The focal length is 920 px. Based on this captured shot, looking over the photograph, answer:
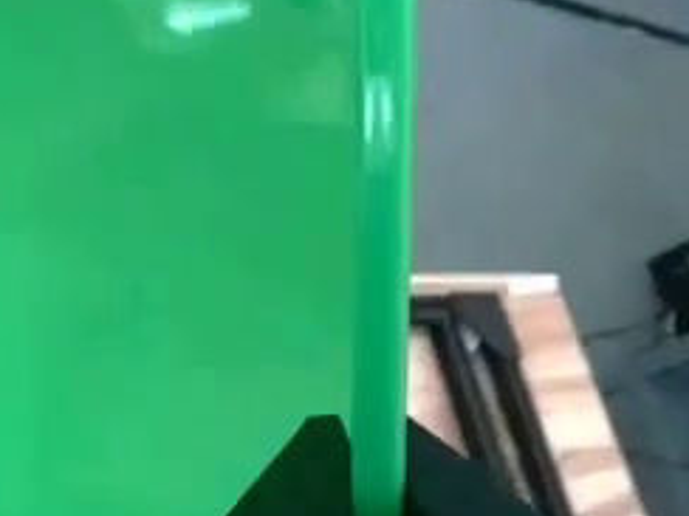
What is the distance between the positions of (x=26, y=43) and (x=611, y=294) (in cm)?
240.0

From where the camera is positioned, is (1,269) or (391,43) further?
(1,269)

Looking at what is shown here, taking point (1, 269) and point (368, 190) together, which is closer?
point (368, 190)

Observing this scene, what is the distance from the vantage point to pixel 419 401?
68.0 centimetres

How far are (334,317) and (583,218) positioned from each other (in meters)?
2.43

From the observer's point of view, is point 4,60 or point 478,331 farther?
point 478,331

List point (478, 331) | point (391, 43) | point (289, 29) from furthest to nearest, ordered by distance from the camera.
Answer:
point (478, 331)
point (289, 29)
point (391, 43)

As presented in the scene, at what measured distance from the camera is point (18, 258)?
0.21m

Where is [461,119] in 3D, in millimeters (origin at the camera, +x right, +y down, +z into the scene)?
(292, -351, 2392)

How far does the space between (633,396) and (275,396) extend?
1.99 metres

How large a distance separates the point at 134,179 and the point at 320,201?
0.04 metres

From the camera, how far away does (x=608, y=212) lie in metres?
2.64

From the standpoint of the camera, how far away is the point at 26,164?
204 millimetres

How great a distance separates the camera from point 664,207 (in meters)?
2.86

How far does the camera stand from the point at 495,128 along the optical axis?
247.2 centimetres

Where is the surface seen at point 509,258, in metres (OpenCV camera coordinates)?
(0.393, 0.003, 2.263)

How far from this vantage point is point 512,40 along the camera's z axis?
8.936 ft

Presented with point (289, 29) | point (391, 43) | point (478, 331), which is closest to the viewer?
point (391, 43)

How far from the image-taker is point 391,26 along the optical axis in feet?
0.24

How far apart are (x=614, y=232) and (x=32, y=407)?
99.72 inches

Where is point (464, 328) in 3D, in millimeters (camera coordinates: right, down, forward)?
(92, 56, 724)

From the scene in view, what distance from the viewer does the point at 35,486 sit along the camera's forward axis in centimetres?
21.7

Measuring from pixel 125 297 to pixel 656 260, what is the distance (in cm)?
262.6
